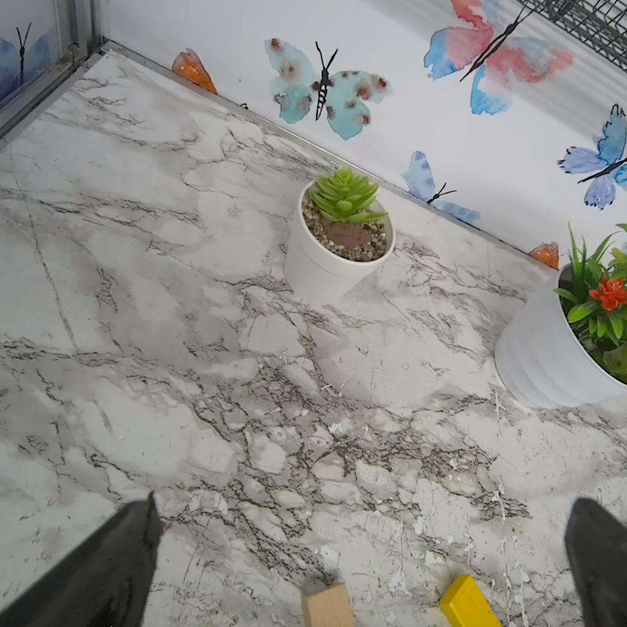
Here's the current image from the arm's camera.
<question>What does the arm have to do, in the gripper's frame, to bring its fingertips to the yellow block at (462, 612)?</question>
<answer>right: 81 mm, down: 262 mm, forward: 112 mm</answer>
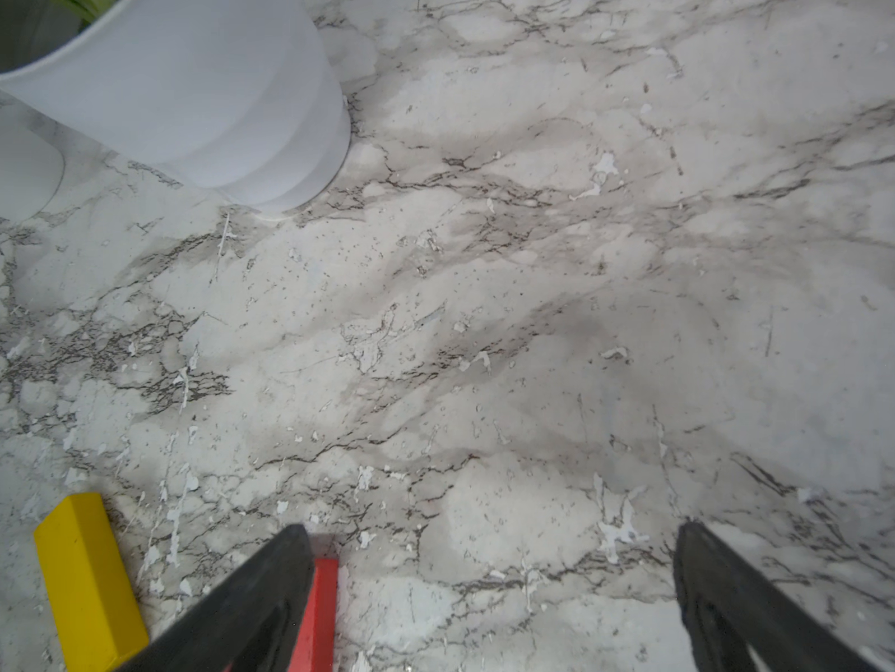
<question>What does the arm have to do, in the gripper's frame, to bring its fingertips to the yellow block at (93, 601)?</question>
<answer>left: 197 mm, down: 109 mm, forward: 50 mm</answer>
